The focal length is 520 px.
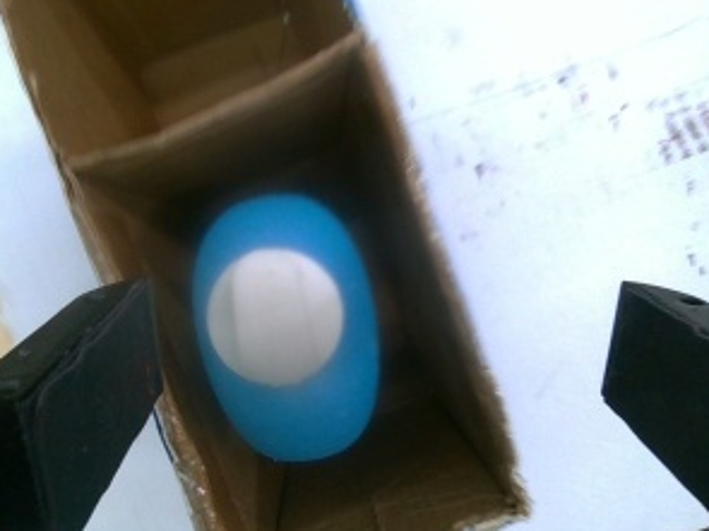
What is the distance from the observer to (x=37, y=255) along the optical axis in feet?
1.023

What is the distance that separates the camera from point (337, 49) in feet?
0.504

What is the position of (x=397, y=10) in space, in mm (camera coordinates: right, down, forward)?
(26, -157, 322)

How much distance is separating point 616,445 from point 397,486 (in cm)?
19.1

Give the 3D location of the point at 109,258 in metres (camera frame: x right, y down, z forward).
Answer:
(-0.074, -0.002, 0.153)

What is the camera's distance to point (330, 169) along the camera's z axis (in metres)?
0.312

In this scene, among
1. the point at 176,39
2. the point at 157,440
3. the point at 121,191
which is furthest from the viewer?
the point at 157,440

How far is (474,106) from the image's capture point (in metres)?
0.324

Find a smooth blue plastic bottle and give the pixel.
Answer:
(287,327)

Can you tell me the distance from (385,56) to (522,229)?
0.135 metres

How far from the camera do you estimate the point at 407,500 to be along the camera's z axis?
19.3 centimetres

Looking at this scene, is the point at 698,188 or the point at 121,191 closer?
the point at 121,191

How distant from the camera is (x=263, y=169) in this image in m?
0.275

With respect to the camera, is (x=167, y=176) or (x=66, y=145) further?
(x=167, y=176)

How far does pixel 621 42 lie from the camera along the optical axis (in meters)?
0.330

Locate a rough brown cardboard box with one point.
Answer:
(433, 376)

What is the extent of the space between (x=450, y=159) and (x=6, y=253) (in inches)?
11.04

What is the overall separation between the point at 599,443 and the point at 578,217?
14.0 centimetres

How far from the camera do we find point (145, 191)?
0.203m
